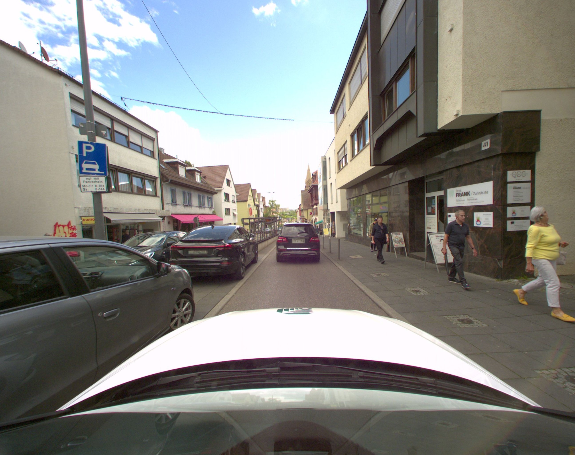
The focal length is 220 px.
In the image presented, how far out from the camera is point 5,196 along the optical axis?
1235cm

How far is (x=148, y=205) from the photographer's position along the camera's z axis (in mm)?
18331

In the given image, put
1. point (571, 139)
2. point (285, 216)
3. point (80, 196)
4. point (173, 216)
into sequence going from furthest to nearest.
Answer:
point (285, 216) → point (173, 216) → point (80, 196) → point (571, 139)

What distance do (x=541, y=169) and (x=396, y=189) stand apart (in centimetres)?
488

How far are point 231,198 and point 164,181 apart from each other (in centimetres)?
2062

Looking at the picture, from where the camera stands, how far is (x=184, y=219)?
21949mm

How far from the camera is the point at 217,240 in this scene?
570 cm

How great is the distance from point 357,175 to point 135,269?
11.9 metres

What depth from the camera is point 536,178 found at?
15.9 feet

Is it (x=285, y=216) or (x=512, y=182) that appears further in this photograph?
(x=285, y=216)

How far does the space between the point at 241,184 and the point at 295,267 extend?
5675cm

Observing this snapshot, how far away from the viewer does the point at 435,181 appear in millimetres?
8592

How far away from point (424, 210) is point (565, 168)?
3959 mm

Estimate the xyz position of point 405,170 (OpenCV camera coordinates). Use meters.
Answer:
(4.54, -2.21, 8.60)

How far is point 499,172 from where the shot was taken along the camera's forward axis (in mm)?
4819

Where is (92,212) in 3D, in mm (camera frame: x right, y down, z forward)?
(-11570, -783, 12487)

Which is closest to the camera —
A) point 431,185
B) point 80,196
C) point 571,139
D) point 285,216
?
point 571,139

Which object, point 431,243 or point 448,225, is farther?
point 431,243

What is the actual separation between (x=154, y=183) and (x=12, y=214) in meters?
8.74

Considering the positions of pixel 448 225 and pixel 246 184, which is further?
pixel 246 184

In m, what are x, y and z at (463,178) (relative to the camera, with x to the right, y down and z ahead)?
(4.65, -1.28, 5.82)

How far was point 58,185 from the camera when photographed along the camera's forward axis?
12.2m

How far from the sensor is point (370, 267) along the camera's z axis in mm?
7363
